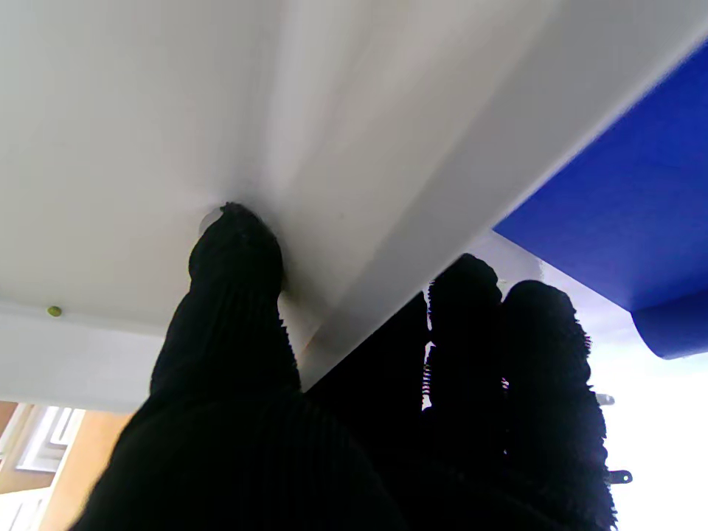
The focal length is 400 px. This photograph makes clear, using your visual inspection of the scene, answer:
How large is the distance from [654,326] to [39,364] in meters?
0.261

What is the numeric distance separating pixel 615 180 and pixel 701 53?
0.098 ft

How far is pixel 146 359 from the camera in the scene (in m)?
0.204

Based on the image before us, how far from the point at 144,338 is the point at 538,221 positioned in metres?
0.190

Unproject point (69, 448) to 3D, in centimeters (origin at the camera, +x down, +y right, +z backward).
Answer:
(15.4, -23.9, -33.9)

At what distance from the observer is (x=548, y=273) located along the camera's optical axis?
144 millimetres

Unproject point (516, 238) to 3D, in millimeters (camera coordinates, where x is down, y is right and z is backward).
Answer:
(-8, 47, -117)

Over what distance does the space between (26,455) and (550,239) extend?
417mm

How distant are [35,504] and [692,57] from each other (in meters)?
0.444

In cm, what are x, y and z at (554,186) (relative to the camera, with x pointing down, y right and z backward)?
(-1.9, 4.9, -9.7)

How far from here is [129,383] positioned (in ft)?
0.664

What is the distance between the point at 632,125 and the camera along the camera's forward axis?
0.081m

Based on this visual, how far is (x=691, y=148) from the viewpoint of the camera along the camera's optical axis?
0.271ft

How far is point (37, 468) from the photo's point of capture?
0.322m

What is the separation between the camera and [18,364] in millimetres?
193

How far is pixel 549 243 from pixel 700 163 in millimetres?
39

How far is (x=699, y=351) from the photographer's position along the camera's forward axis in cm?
12.6

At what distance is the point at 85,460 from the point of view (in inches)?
13.27
